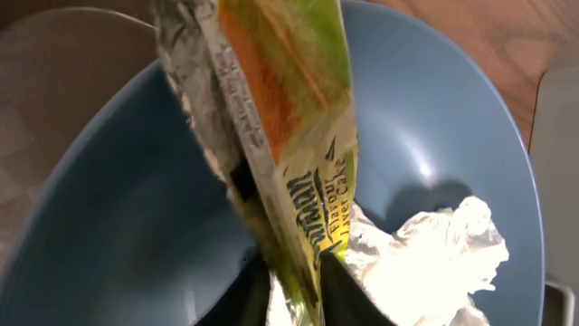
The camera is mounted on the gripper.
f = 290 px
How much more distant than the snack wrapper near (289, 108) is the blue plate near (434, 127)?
roughly 3 inches
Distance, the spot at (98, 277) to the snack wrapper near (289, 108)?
roughly 3 inches
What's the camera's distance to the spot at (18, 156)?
roughly 4 inches
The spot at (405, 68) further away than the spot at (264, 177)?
yep
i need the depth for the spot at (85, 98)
roughly 4 inches
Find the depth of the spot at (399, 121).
roughly 6 inches
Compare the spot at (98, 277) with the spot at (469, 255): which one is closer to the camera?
the spot at (98, 277)
